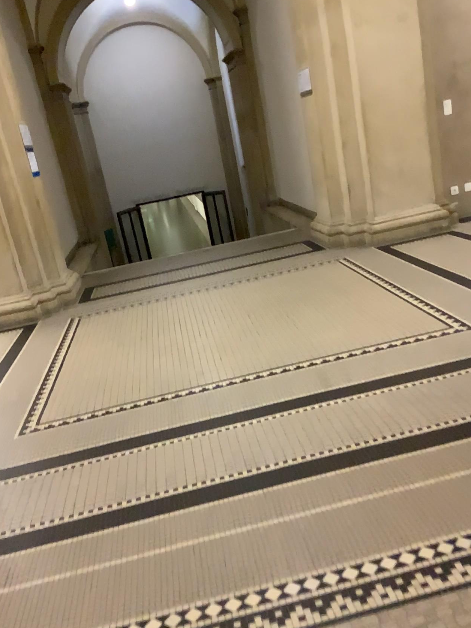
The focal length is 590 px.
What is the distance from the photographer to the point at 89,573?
209 centimetres

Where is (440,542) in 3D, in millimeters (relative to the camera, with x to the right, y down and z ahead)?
(656, 731, 1926)

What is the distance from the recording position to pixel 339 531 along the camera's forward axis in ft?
6.79

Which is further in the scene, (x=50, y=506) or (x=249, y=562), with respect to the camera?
(x=50, y=506)

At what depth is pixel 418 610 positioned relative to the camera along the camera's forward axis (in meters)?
1.70

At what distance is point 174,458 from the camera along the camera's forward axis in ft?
9.03

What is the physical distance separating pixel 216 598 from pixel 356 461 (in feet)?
2.77

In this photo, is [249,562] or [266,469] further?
[266,469]

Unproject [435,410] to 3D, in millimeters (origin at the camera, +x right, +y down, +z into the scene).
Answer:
(907, 439, 2721)

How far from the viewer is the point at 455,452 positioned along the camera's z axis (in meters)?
2.38

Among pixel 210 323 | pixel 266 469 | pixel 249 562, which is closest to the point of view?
pixel 249 562

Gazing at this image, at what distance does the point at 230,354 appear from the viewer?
3.87 meters

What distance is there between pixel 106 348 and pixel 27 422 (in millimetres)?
1057

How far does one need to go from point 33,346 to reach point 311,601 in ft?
11.9

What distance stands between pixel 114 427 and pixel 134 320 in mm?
1888

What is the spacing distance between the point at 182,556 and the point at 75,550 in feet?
1.44

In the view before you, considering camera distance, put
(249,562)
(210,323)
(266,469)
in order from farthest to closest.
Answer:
(210,323) > (266,469) > (249,562)

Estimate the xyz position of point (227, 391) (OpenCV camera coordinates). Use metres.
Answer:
(-0.05, 0.43, 3.36)

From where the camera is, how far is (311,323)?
13.5 ft

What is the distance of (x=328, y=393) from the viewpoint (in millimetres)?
3091

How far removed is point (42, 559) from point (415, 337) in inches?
92.7

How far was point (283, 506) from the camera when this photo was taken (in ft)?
7.41
